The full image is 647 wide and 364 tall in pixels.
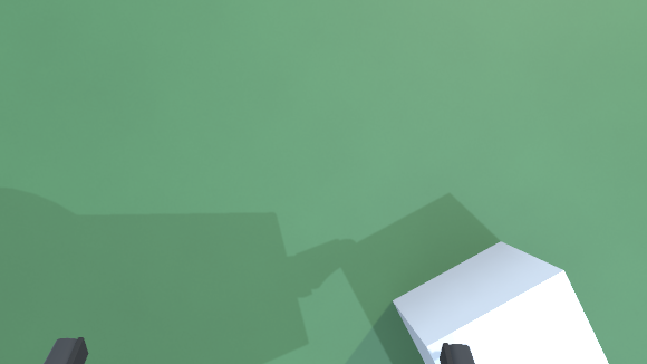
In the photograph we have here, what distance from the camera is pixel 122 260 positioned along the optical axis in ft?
0.595

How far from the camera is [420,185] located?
0.618 ft

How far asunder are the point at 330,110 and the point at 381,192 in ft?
0.103

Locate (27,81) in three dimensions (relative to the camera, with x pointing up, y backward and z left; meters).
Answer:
(0.031, -0.174, 0.090)

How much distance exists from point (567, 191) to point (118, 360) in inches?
6.24

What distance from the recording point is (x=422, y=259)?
7.49 inches

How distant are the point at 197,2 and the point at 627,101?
0.146 m

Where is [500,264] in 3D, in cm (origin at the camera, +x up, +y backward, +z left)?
(-2.5, -17.4, -5.4)

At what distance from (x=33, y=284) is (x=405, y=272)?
119 mm

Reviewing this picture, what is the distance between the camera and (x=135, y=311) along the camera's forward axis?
183 mm

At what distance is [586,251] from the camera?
19.5cm

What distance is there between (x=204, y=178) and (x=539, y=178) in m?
0.111

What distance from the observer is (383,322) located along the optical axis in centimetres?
19.1

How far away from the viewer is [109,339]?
18.3cm

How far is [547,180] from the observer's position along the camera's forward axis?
192 millimetres

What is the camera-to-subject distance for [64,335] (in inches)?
7.14

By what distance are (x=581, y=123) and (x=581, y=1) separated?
4.0 cm

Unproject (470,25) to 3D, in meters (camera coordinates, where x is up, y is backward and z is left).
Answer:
(0.051, -0.185, -0.048)
